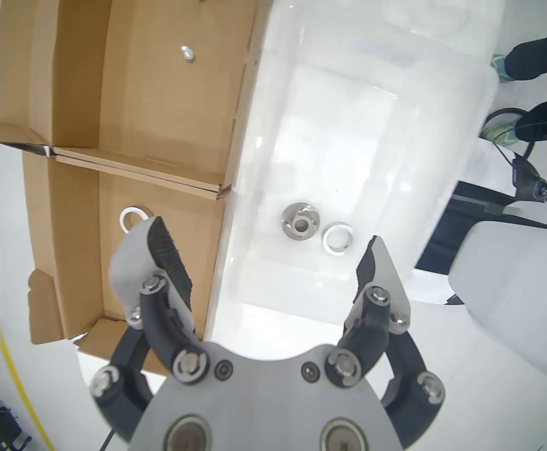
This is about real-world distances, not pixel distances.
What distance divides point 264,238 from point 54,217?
0.290m

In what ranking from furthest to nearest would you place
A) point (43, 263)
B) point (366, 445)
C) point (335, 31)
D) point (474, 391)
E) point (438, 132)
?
point (474, 391) > point (43, 263) > point (438, 132) > point (335, 31) > point (366, 445)

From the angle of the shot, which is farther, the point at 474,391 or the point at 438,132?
the point at 474,391

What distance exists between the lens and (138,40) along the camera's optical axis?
0.241m

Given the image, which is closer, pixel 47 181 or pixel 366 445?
pixel 366 445

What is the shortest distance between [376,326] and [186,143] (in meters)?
0.298

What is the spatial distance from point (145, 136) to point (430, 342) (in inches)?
65.91

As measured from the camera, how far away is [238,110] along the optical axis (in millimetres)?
207

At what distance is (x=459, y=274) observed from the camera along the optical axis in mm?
343

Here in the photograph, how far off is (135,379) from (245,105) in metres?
0.255

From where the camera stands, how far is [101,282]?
35.3 centimetres

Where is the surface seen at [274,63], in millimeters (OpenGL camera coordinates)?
(10, 204, -245)

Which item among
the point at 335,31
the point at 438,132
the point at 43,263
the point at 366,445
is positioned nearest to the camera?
the point at 366,445

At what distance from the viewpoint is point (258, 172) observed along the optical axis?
0.284 metres

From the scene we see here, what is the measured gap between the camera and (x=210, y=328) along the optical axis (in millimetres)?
362

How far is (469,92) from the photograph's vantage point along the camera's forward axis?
9.53 inches

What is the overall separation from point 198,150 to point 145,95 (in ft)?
0.326

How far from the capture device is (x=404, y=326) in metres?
0.073

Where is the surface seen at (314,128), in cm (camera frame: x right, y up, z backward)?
(6.3, 13.1, -26.5)

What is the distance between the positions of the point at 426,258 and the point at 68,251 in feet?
3.013

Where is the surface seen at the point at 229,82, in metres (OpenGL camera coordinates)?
(-0.047, 0.185, -0.252)

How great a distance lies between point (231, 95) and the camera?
25.6 centimetres
